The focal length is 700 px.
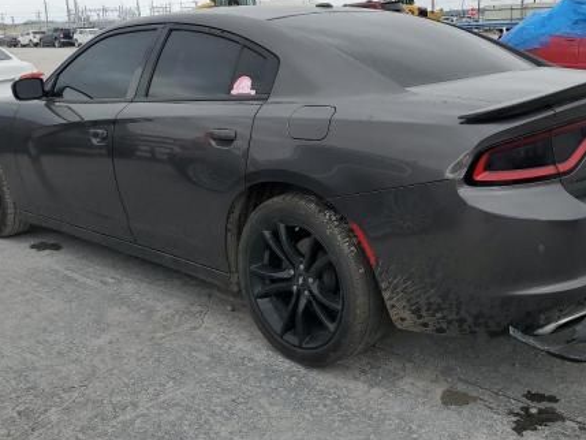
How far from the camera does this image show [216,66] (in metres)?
3.28

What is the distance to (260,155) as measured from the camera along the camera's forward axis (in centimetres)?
289

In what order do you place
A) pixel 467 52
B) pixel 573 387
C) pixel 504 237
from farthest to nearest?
pixel 467 52 → pixel 573 387 → pixel 504 237

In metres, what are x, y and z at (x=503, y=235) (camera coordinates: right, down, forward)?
(0.69, 0.05, 2.27)

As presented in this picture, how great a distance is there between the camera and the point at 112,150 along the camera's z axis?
365 centimetres

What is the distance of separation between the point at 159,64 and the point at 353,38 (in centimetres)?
105

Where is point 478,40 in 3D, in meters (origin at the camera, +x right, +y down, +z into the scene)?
(1.00, -0.97, 3.70)

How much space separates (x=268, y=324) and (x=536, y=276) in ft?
4.15

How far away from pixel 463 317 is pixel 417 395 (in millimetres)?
469

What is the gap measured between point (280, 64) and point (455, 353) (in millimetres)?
1467

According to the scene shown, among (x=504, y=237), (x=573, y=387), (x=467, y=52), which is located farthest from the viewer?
(x=467, y=52)

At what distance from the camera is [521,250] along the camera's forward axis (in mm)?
2283

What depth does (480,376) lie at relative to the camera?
113 inches

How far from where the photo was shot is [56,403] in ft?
9.41

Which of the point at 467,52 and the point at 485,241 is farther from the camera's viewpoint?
the point at 467,52

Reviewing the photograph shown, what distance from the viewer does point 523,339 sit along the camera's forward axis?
7.85 ft

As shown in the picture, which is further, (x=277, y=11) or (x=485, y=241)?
(x=277, y=11)

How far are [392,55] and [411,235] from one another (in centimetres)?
95

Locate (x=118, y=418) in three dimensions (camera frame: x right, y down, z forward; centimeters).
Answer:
(-66, 75, 273)

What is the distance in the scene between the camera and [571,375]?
284 cm

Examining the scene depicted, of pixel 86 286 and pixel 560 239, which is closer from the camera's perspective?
pixel 560 239

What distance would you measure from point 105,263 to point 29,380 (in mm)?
1453

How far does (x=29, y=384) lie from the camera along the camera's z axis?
303cm
